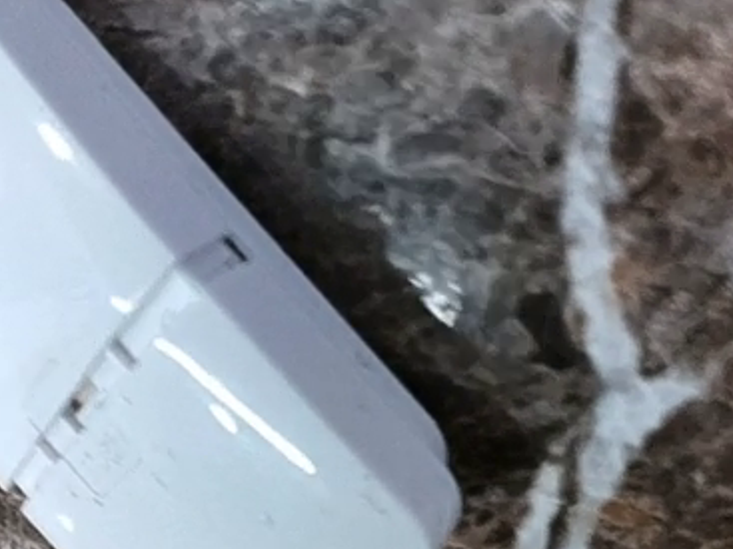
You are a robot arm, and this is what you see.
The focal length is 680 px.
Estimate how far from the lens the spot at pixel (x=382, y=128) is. I'd estimate 6.6 cm.
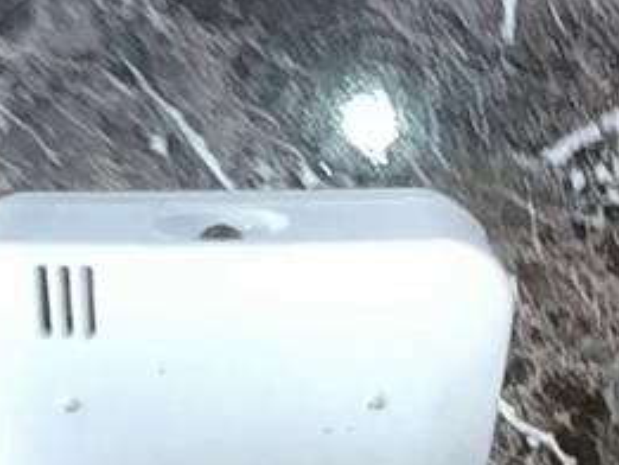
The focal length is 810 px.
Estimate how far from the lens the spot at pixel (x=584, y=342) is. I'd estimate 29.5 cm.
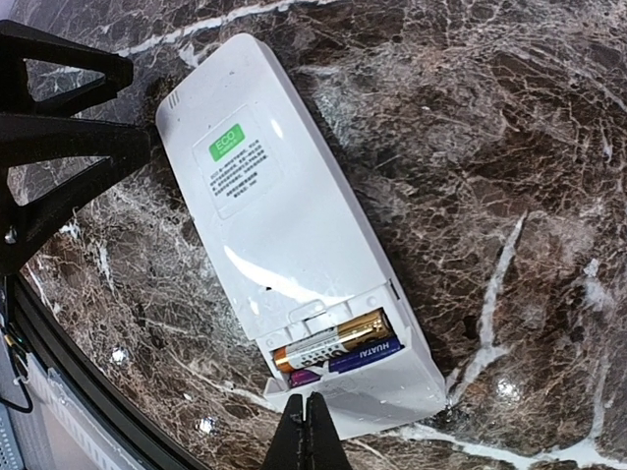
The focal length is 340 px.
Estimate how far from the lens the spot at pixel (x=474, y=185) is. I'd estimate 9.8 cm.
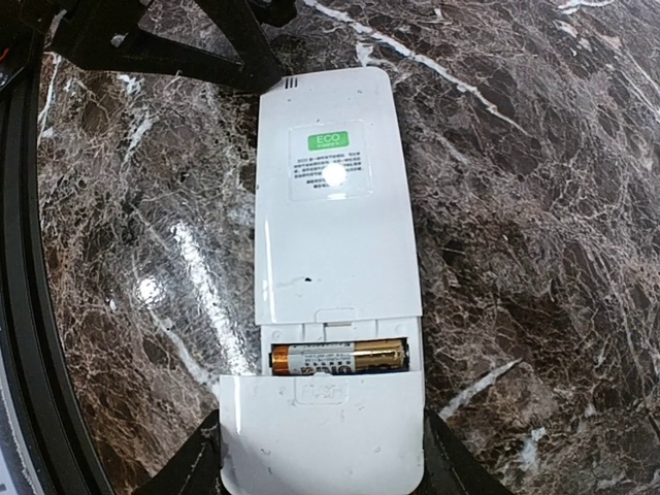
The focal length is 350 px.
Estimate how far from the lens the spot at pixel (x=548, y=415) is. I'd estimate 10.3 cm.
